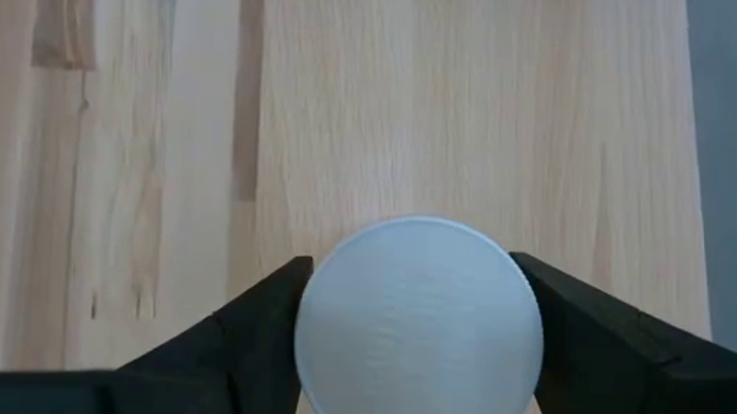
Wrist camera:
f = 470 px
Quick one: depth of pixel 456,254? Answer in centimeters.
~8.4 centimeters
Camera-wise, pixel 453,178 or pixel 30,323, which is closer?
pixel 453,178
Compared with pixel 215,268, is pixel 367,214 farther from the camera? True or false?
false
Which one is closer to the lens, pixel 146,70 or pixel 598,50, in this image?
pixel 598,50
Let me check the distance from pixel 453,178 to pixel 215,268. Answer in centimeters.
~19.1 centimeters
